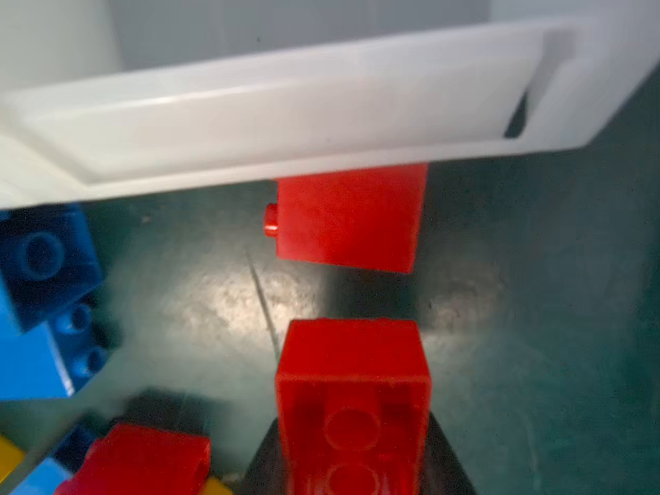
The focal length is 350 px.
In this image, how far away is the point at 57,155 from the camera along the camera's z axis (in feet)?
0.24

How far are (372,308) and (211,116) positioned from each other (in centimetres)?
7.8

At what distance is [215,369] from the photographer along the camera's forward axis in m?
0.14

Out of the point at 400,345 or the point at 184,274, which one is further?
the point at 184,274

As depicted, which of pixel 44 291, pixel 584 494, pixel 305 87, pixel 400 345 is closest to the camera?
pixel 305 87

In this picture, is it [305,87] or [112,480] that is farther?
[112,480]

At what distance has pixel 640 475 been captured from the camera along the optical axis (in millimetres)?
132

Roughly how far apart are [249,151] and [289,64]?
2.0cm

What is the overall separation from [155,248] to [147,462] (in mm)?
74

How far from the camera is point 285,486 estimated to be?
88 millimetres

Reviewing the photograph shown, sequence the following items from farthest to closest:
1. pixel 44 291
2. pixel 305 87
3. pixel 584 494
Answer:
pixel 584 494
pixel 44 291
pixel 305 87

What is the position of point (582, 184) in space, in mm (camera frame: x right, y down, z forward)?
(75, -17, 102)

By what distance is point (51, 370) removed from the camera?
0.12 metres

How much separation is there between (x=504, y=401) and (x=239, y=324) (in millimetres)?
99

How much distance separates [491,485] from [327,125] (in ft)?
0.48

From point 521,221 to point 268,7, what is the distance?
9.2 centimetres

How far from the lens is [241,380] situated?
0.14 meters

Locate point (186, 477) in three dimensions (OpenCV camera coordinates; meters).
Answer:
(-0.051, 0.077, 0.132)

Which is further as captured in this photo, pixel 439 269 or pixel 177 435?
pixel 177 435

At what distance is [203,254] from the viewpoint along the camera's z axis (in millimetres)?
121

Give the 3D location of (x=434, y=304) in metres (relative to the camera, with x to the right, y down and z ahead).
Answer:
(0.035, 0.018, 0.119)

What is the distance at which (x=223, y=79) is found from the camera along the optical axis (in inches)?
2.46

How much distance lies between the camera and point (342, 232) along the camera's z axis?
0.10 metres
